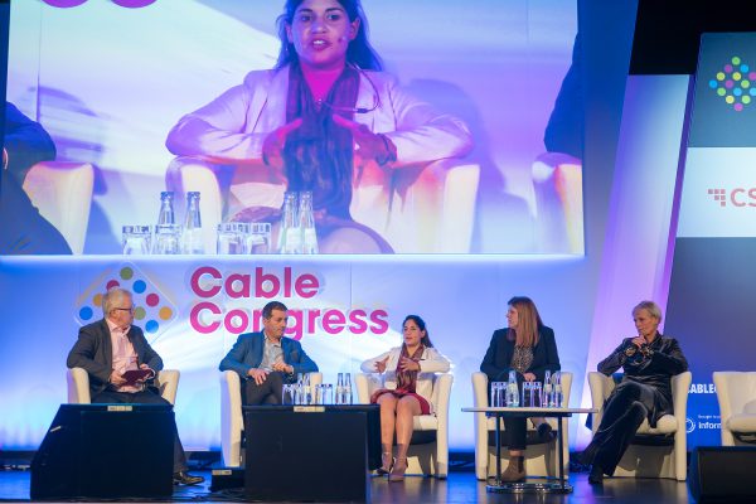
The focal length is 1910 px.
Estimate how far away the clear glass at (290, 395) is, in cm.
1080.6
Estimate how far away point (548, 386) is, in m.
10.409
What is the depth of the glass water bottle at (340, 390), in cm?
1035.1
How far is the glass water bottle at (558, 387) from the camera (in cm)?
1039.8
